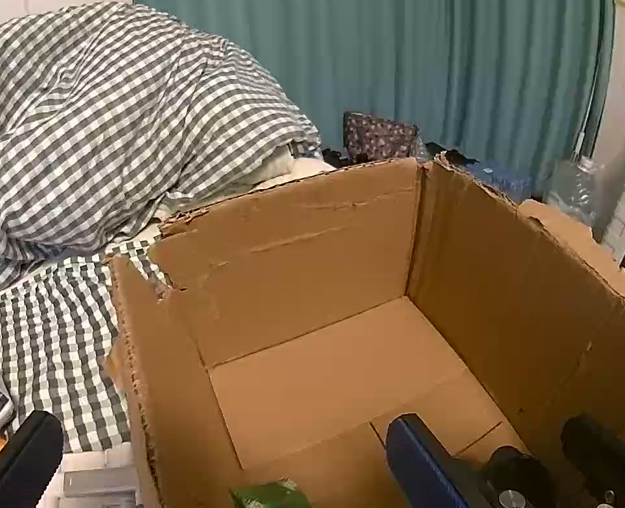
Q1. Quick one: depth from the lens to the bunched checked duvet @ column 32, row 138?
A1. about 13.9 in

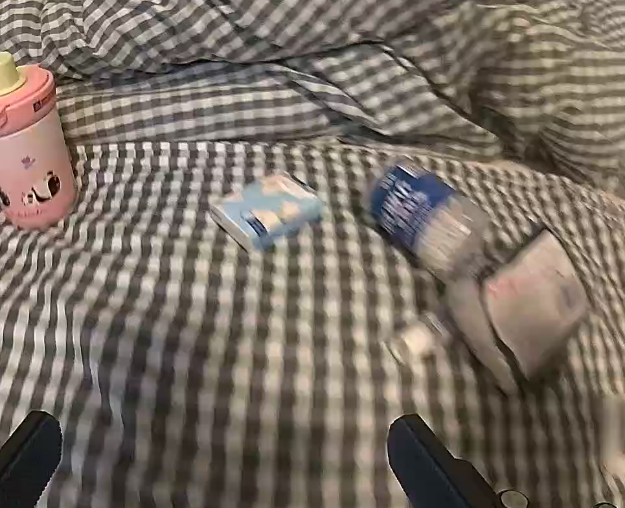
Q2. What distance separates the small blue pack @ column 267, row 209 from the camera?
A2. about 11.9 in

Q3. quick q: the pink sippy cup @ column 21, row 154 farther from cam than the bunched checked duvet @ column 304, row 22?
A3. no

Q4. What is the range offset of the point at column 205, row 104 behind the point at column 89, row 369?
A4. about 6.3 in

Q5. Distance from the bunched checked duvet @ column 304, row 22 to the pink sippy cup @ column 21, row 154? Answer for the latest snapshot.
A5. about 10.6 in

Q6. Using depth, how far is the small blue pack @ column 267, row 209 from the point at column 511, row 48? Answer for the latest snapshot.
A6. about 12.0 in

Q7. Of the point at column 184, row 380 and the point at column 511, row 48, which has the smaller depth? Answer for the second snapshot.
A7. the point at column 184, row 380

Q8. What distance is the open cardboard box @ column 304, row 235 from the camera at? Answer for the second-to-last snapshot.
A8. about 11.8 in

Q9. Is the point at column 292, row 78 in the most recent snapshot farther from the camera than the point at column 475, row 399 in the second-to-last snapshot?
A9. yes

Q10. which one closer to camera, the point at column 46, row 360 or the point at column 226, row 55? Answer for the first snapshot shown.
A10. the point at column 46, row 360

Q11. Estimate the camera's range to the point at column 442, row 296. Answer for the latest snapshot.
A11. about 11.4 in

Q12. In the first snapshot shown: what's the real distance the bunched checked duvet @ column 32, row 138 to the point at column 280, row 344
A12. about 13.8 in

